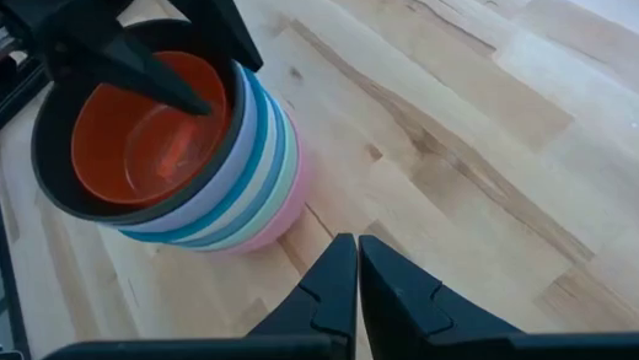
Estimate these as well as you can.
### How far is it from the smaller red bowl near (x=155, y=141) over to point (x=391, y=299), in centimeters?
27.8 centimeters

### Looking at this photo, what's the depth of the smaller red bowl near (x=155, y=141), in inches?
12.3 inches

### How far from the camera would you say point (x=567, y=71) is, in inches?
13.2 inches

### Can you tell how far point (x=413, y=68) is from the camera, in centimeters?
39.9 centimeters

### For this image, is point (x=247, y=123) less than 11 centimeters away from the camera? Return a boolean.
False

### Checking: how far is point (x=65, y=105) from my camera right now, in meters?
0.290 meters

